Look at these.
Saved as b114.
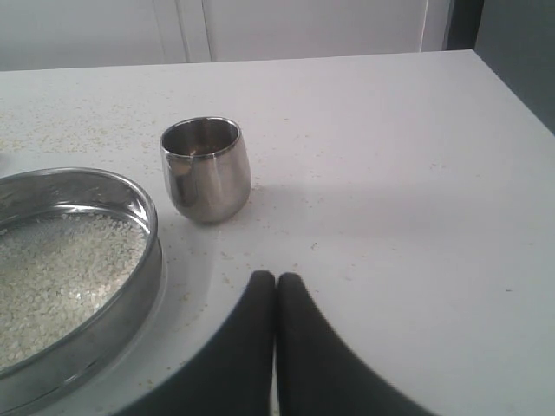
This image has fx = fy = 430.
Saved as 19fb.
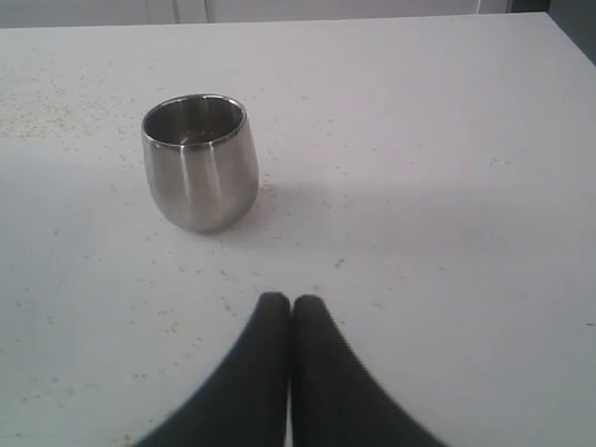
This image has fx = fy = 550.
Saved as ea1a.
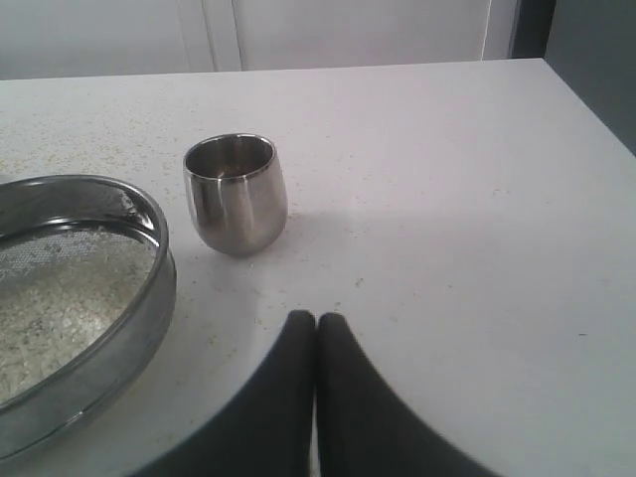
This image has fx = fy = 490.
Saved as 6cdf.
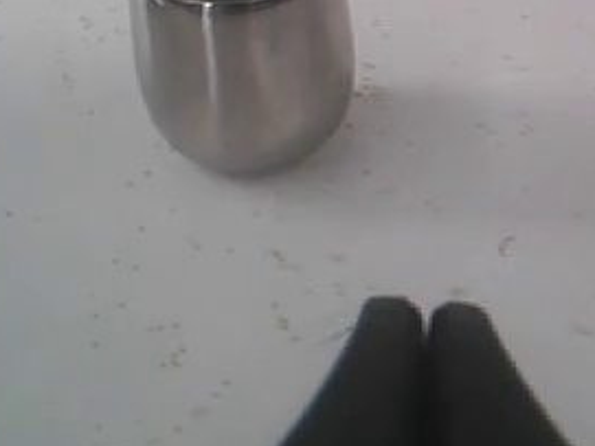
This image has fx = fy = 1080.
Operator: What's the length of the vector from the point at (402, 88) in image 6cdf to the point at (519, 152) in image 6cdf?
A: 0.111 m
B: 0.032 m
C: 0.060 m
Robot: C
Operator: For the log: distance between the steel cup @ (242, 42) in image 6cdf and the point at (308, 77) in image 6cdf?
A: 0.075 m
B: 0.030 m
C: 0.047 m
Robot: B
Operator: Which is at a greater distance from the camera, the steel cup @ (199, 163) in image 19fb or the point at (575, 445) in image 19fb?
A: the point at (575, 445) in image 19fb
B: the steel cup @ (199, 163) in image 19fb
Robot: B
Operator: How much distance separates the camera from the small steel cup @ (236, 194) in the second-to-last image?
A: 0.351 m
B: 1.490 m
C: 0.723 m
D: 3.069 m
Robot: A
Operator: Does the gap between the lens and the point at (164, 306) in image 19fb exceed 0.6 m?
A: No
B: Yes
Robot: A
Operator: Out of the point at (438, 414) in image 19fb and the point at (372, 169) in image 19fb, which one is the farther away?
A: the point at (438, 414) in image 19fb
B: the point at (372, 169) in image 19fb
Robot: B
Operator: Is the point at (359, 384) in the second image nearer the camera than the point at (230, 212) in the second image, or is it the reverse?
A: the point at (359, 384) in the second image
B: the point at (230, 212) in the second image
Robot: A
